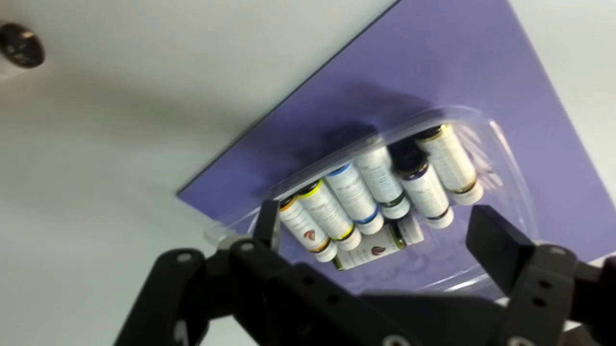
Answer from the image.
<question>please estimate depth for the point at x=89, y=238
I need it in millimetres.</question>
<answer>319 mm.</answer>
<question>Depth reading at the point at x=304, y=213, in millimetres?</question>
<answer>271 mm.</answer>
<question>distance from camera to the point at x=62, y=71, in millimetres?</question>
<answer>220 mm.</answer>
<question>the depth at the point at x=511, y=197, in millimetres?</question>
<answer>289 mm.</answer>
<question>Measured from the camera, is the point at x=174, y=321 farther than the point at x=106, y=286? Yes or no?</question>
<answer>No.</answer>
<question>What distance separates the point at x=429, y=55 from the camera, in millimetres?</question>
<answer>216 mm.</answer>
